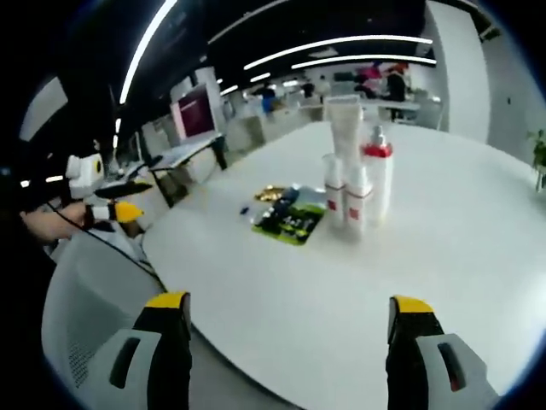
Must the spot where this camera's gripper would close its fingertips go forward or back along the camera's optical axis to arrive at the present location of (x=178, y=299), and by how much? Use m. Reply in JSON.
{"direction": "back", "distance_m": 0.043}

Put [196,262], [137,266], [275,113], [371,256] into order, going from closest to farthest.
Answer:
[371,256] < [196,262] < [137,266] < [275,113]

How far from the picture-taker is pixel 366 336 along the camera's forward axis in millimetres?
145

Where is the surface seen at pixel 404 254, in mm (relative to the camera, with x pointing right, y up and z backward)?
(171, -58, -209)

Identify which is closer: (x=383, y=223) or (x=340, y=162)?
(x=340, y=162)

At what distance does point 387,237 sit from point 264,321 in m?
0.210

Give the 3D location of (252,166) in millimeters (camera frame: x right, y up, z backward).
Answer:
(-112, 170, -623)

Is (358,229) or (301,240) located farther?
(301,240)

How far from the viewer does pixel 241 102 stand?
3729 millimetres

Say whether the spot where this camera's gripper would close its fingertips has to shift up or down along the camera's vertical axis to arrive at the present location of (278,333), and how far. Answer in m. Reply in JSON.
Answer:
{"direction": "down", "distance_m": 0.080}

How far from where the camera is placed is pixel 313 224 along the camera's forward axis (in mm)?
304

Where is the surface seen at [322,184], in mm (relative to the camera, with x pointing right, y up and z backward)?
(88, 66, -404)

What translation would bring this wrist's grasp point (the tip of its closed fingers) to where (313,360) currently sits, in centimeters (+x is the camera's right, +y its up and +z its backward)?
(1.9, -9.5, -1.1)

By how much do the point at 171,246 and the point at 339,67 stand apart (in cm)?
427.2

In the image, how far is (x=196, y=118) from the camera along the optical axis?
0.646 meters

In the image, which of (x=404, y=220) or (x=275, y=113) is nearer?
(x=404, y=220)

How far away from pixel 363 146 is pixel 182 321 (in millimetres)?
260

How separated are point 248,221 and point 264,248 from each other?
0.286 feet

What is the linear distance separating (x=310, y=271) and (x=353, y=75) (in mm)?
4185

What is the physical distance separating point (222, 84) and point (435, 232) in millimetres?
5175

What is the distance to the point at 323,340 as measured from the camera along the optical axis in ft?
0.509

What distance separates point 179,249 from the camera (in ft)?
1.099

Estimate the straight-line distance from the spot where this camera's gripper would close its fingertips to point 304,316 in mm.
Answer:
85

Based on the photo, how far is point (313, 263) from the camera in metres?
0.243

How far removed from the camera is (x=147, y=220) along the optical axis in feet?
4.860

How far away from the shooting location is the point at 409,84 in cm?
232.6

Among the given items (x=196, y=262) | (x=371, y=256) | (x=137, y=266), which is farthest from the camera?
(x=137, y=266)
